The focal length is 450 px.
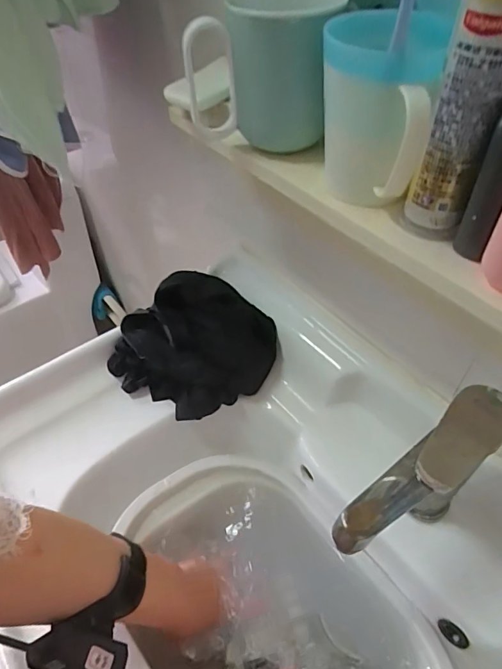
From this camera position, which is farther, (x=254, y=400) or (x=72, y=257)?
(x=72, y=257)

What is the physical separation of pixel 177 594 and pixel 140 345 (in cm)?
28.7

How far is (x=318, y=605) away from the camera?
0.463 metres

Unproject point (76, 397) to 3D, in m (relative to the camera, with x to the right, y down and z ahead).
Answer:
(-0.223, 0.081, 0.573)

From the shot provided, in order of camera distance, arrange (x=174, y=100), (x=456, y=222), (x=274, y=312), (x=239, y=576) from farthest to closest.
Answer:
(x=274, y=312)
(x=239, y=576)
(x=174, y=100)
(x=456, y=222)

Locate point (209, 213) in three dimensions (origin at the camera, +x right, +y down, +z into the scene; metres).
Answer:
(-0.110, -0.325, 1.217)

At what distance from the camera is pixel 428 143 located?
10.69 inches

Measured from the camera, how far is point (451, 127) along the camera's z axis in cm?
25.8

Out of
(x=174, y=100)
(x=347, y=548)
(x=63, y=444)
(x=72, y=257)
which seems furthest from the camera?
(x=72, y=257)

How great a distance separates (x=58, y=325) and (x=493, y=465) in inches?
49.07

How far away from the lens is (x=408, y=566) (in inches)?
18.08

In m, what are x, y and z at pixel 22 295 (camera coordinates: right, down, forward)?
(-0.666, -0.112, 1.312)

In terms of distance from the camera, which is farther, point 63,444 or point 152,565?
point 63,444

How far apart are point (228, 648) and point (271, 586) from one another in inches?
2.98

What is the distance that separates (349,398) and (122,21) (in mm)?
607

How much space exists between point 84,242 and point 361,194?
1.093 meters

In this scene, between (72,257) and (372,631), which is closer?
(372,631)

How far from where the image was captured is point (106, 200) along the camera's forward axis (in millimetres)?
1214

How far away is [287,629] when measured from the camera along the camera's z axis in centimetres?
44.7

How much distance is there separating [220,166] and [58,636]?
0.973 m

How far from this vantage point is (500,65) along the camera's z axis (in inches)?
9.05

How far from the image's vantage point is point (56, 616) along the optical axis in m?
0.314

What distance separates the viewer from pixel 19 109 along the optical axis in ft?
1.602
